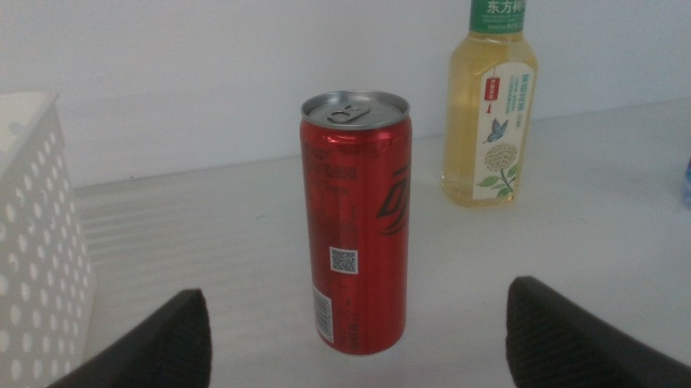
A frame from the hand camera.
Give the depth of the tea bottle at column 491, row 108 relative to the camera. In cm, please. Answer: 38.7
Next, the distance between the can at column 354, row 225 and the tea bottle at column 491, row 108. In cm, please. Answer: 20.8
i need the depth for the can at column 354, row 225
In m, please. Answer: 0.232
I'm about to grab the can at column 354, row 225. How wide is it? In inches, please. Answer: 2.0
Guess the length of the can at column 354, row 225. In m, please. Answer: 0.149
